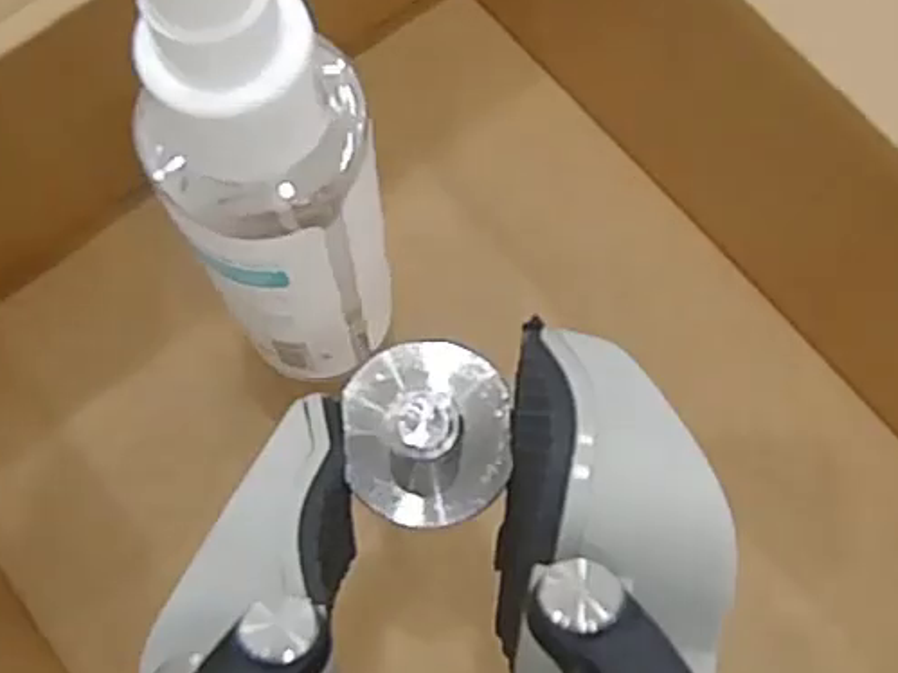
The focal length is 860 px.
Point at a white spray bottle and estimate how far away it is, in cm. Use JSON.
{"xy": [247, 128], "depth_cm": 12.4}
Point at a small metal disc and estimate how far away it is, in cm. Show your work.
Position in the image: (440, 425)
Opposite edges: (423, 342), (429, 528)
Size in pixels = √((429 − 423)² + (528 − 342)²) = 186 px
True size ≈ 2.8 cm
Distance = focal length × true size ÷ size in pixels = 860 × 2.8 ÷ 186 = 12.9 cm
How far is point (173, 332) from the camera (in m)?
0.231
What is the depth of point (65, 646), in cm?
20.8
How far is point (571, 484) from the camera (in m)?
0.105
